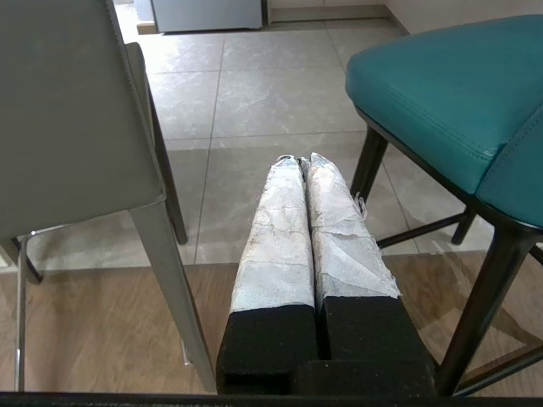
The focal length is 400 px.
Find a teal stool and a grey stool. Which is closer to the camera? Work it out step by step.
Teal stool: at (512, 99), depth ≈ 43.8 cm
Grey stool: at (18, 145), depth ≈ 36.9 cm
Depths: 36.9 < 43.8
Closer to the camera: grey stool
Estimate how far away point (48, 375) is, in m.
0.854
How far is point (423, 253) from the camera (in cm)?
106.5
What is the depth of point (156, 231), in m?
0.500
